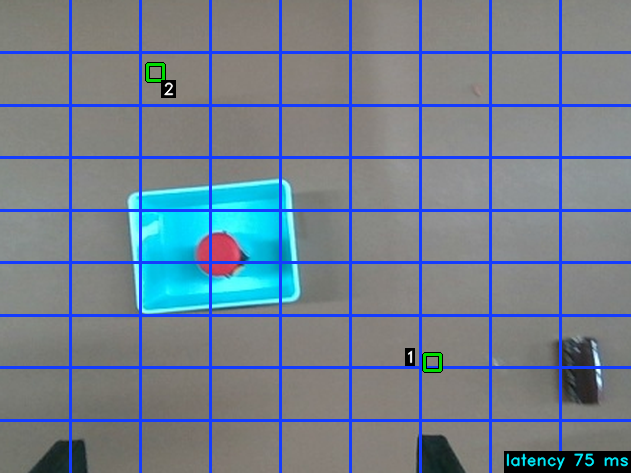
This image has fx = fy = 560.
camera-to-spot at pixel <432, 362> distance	0.564 metres.
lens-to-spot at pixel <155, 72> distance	0.566 metres.
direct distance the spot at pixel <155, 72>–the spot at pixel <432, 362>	0.407 metres.
